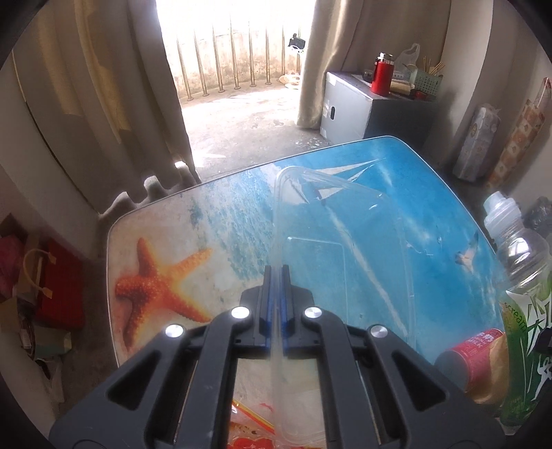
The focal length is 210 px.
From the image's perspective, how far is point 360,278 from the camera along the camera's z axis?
223 millimetres

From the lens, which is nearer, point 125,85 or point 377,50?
point 125,85

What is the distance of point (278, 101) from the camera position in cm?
144.2

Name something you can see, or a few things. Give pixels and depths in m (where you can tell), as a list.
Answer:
- clear plastic container (345, 249)
- desk (431, 193): 0.295 m

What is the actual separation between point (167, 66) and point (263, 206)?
23.08 inches

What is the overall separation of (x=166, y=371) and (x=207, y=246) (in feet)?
0.683

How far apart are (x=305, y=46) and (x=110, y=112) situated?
0.918 meters

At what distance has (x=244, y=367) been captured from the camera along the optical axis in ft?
0.562

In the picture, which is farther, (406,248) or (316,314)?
(406,248)

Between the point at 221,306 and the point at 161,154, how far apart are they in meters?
0.801

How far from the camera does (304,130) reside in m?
1.200

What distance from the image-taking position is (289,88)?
5.262ft

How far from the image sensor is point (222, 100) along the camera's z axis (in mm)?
1512

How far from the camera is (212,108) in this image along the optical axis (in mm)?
1429

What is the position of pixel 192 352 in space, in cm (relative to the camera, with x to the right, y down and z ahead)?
(-3.2, 5.0, 6.4)

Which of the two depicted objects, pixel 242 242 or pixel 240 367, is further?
pixel 242 242

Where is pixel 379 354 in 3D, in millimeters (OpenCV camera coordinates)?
(34, 45, 55)

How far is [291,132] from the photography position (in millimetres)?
1188
